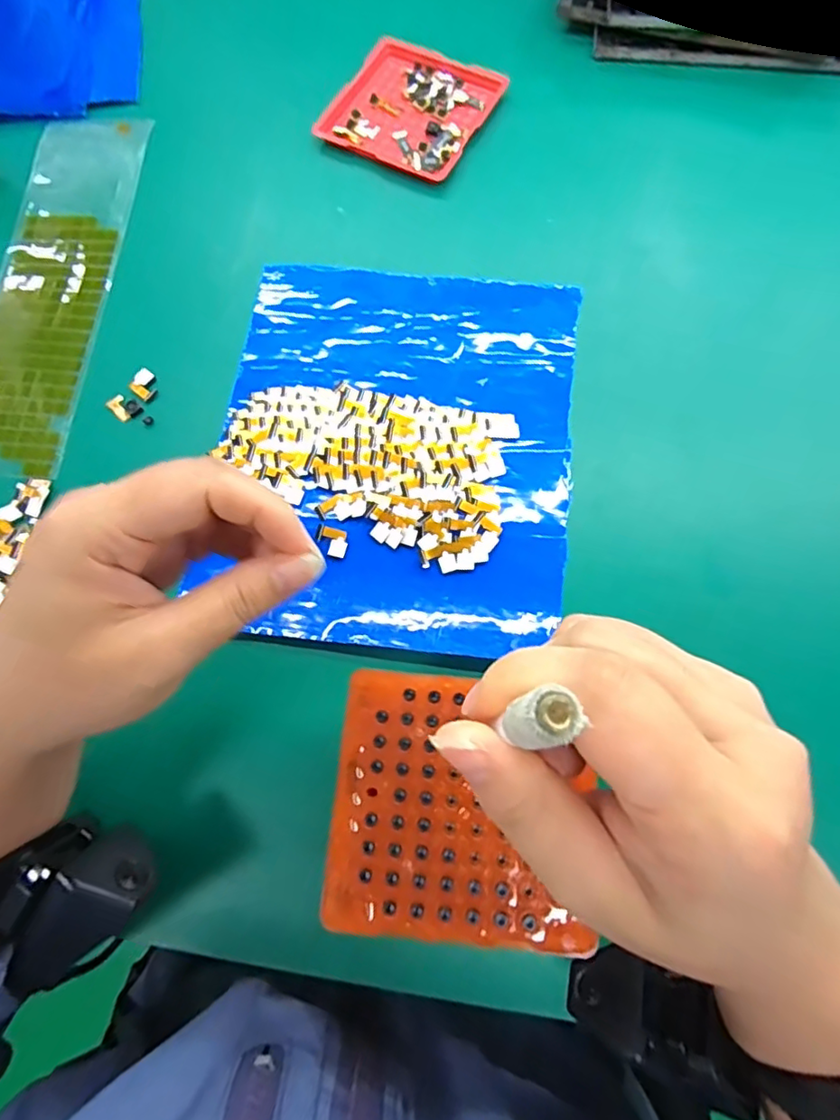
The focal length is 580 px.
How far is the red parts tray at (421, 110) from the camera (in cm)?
39.2
